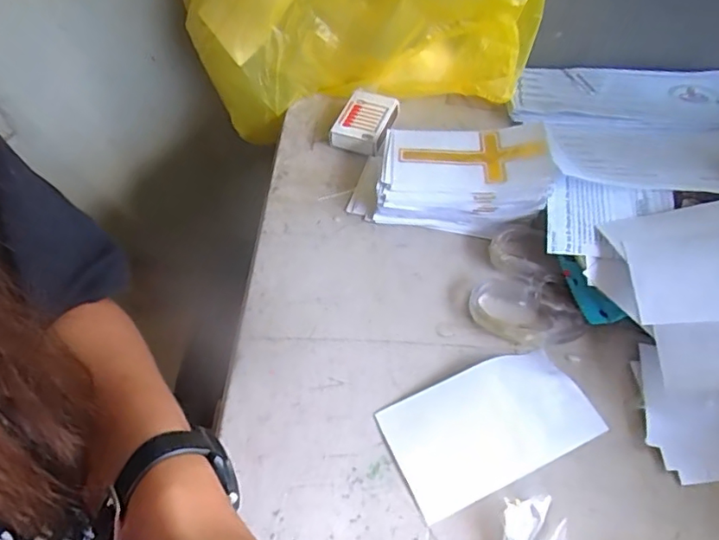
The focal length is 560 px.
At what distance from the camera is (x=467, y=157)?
0.380 metres

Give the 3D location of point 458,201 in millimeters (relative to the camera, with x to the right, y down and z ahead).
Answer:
(64, -45, 362)

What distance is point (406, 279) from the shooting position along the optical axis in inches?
13.94

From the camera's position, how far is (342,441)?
0.962 feet

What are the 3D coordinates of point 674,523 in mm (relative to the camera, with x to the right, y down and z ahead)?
(151, 121, 267)

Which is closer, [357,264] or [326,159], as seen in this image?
[357,264]

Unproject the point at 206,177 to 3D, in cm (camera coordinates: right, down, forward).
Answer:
(-20.4, -12.3, 74.4)

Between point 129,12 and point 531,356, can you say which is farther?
point 129,12

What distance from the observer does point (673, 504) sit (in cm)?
27.2

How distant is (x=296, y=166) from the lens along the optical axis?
0.420 meters

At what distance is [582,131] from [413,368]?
0.777 ft

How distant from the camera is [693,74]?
483 millimetres

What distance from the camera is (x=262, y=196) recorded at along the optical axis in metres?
0.742

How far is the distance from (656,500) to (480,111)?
31.4 cm

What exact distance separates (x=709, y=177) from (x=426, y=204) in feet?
0.613

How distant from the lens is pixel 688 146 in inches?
15.64

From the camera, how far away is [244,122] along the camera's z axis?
0.490m

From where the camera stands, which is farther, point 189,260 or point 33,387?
point 189,260

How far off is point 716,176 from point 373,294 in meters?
0.240

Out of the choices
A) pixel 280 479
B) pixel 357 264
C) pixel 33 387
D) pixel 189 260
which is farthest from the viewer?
pixel 189 260

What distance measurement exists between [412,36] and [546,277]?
21.1cm

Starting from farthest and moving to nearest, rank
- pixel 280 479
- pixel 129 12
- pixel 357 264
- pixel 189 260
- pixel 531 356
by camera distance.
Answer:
pixel 189 260
pixel 129 12
pixel 357 264
pixel 531 356
pixel 280 479

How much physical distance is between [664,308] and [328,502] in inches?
7.79
